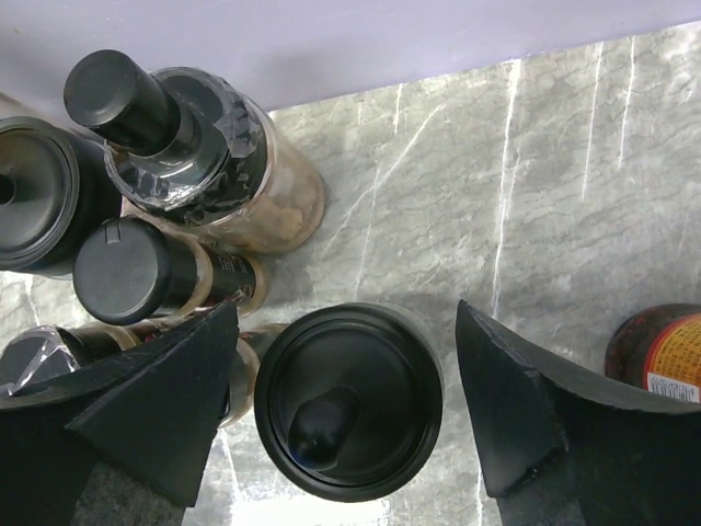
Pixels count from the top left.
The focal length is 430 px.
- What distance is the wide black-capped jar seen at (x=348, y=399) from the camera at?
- 118 millimetres.
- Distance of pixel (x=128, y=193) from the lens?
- 155 millimetres.
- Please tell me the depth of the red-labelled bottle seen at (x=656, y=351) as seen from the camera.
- 178 millimetres.
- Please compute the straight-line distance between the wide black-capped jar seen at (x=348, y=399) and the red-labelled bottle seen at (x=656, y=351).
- 141 millimetres.
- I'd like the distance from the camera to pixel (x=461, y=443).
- 233 millimetres.
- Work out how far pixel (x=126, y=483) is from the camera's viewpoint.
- 80 millimetres.
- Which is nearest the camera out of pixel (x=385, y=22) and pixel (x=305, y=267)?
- Pixel (x=385, y=22).
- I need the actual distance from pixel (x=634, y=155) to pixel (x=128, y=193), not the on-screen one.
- 250 millimetres.
